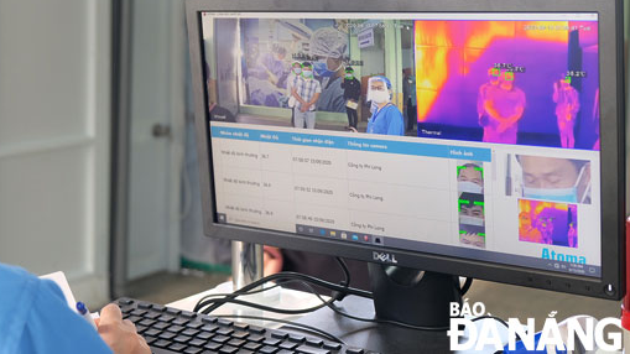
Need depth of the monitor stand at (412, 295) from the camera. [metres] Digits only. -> 1.5
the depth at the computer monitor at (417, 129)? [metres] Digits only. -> 1.4
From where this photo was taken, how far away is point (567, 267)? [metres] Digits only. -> 1.4
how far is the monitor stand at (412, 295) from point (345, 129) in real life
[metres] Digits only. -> 0.2
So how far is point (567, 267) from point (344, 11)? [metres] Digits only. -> 0.3
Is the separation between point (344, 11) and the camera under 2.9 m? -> yes
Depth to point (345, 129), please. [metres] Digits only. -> 1.5
